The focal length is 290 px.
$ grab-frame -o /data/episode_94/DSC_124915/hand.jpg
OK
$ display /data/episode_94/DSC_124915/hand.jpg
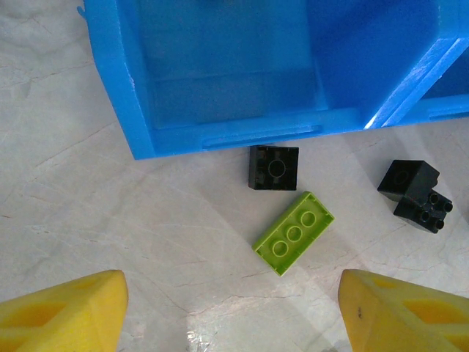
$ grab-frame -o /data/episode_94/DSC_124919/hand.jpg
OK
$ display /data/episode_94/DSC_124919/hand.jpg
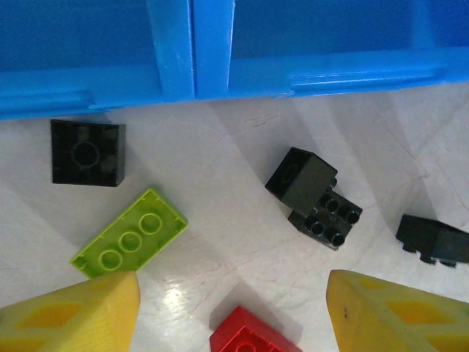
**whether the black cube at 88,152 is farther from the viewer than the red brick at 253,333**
no

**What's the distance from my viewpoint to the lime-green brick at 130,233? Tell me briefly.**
Somewhere near 165 mm.

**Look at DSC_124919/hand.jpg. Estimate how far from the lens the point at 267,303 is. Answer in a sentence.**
It's roughly 203 mm from the lens.

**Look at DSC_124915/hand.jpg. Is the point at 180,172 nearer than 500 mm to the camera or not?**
yes

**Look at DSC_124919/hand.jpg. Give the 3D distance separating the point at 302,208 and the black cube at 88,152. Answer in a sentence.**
I'd say 115 mm.

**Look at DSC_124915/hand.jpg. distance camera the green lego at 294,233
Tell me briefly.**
229 mm or so.

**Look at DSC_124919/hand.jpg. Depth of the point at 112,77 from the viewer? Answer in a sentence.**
I'd estimate 107 mm.

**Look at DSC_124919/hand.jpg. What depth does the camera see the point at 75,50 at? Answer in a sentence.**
The point at 75,50 sits about 151 mm away.

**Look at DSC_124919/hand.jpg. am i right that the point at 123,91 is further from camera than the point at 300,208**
no

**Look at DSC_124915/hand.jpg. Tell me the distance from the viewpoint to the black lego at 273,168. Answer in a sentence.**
It's 208 mm away.

